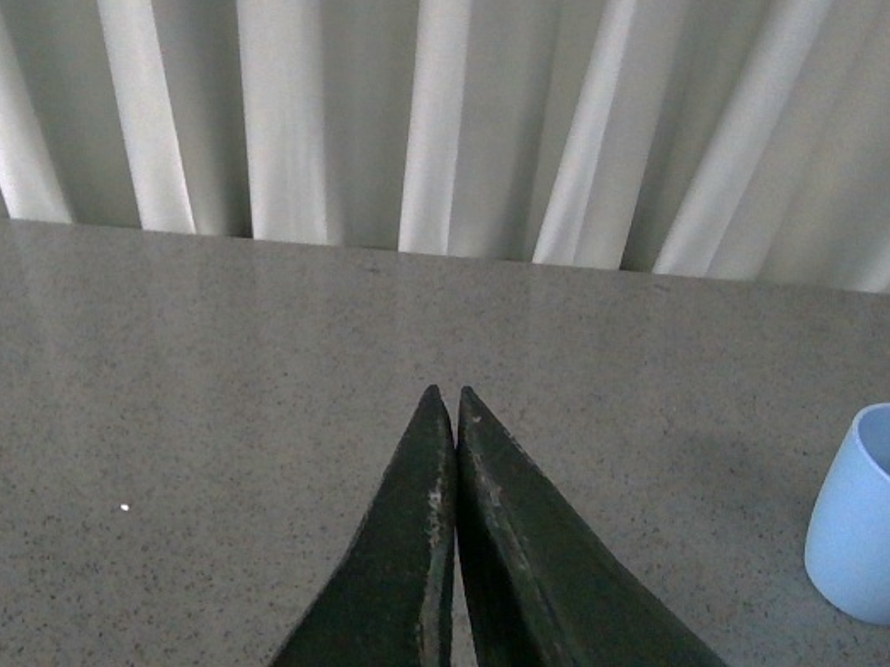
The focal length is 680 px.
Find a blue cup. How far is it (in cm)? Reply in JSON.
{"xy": [861, 557], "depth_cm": 34.2}
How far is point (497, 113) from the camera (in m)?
0.608
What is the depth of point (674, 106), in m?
0.587
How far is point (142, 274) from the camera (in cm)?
64.7
